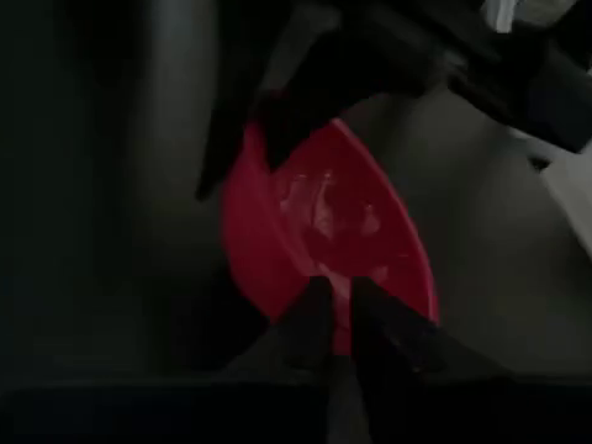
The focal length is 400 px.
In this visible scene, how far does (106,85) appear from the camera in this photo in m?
0.223

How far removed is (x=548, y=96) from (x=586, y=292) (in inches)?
9.75

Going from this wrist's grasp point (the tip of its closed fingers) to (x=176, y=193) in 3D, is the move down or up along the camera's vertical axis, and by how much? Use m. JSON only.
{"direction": "up", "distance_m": 0.035}

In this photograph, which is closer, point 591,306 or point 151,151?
point 151,151

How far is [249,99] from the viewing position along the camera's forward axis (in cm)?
11.4

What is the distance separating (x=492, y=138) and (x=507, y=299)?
179mm

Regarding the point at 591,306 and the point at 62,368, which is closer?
the point at 62,368

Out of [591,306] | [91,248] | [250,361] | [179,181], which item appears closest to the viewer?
[250,361]

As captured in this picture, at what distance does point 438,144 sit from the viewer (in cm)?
31.9

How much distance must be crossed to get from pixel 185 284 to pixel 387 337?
0.121m

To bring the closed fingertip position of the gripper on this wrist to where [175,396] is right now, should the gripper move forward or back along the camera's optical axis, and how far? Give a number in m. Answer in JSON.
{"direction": "back", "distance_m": 0.075}

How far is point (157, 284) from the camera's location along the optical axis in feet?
0.555

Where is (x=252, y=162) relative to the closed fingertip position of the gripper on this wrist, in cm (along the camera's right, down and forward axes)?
(-2.9, -4.0, 2.3)

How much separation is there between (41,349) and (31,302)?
18mm

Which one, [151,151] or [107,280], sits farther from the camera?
[151,151]

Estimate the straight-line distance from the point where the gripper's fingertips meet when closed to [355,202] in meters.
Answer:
0.084

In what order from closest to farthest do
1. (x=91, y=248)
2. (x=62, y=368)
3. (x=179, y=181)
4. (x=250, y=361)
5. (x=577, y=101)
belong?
(x=250, y=361)
(x=577, y=101)
(x=62, y=368)
(x=91, y=248)
(x=179, y=181)

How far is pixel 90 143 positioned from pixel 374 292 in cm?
16.7

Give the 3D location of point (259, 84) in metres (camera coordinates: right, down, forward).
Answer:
(-0.010, -0.038, 0.112)

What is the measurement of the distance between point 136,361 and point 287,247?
0.251ft

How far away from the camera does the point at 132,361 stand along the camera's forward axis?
0.149m

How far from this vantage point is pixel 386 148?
0.943 feet

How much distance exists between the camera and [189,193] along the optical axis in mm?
201

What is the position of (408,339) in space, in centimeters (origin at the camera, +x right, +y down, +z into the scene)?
(2.0, 2.0, 6.8)

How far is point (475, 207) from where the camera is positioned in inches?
11.35

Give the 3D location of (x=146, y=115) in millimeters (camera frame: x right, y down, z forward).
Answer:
(-81, -58, 220)

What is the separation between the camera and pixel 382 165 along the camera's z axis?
0.273 meters
